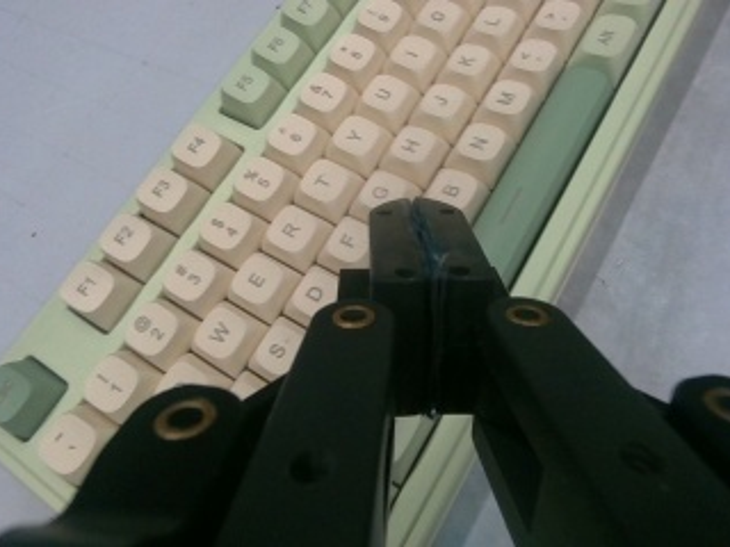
farther one between the cream letter keys at (325,190) and the surface at (388,272): The cream letter keys at (325,190).
larger camera distance the surface at (655,149) or the green space bar at (548,160): The surface at (655,149).
measured depth of the surface at (19,420): 148 mm.
the surface at (277,343) depth (from camera): 142 mm.
estimated depth of the surface at (302,26): 180 mm.
the cream letter keys at (325,190)–the green space bar at (548,160) distance: 69 mm.
front-most of the surface at (427,258), the surface at (306,105): The surface at (427,258).
